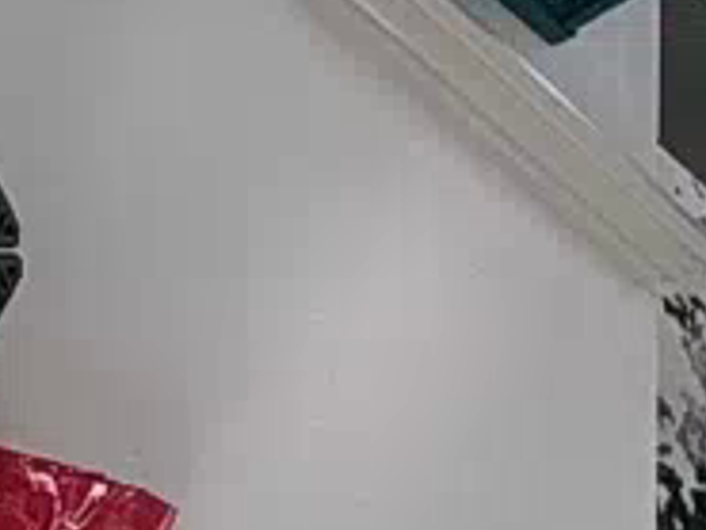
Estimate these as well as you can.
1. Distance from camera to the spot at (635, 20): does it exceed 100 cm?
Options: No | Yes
No
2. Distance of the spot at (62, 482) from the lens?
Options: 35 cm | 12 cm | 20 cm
20 cm
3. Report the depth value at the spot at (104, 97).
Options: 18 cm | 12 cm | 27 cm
27 cm
